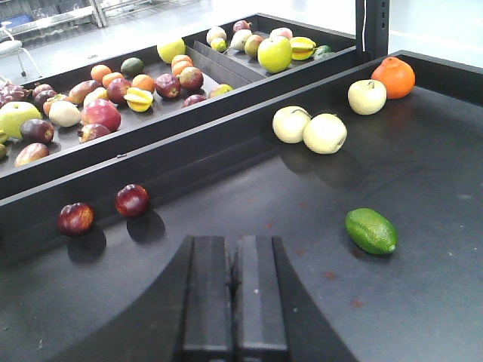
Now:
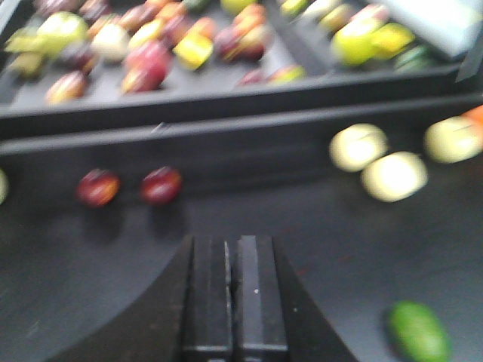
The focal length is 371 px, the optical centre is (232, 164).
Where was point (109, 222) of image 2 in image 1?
[93, 243]
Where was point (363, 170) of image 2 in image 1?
[303, 141]
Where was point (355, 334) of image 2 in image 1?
[326, 252]
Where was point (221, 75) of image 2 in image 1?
[167, 112]
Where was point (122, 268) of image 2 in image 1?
[113, 272]
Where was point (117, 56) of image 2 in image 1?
[72, 122]
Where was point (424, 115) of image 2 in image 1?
[340, 87]
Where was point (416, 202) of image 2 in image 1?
[352, 149]
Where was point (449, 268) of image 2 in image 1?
[390, 184]
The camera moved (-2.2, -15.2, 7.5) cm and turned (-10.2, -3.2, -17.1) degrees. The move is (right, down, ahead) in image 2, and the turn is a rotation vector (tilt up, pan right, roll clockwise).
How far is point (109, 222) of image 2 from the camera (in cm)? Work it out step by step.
In image 1: (93, 243)
Lens distortion: small
Corrected for the turn = (93, 243) rotated by (10.2, 3.2, 17.1) degrees = (111, 136)
Shift in y = 136 − 222 = -86 px
Pixels from centre = 136 − 164 = -28 px
Depth = (focal length × move down − pixels from centre × move ahead) / shift = (371 × (-15.2) − (-28) × 7.5) / (-86) = (-5639.2 − (-210)) / (-86) = -5429.2 / (-86) = 63.1 cm
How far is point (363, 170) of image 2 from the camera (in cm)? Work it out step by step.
In image 1: (303, 141)
Lens distortion: small
Corrected for the turn = (303, 141) rotated by (10.2, 3.2, 17.1) degrees = (340, 100)
Shift in y = 100 − 170 = -70 px
Pixels from centre = 100 − 164 = -64 px
Depth = (focal length × move down − pixels from centre × move ahead) / shift = (371 × (-15.2) − (-64) × 7.5) / (-70) = (-5639.2 − (-480)) / (-70) = -5159.2 / (-70) = 73.7 cm
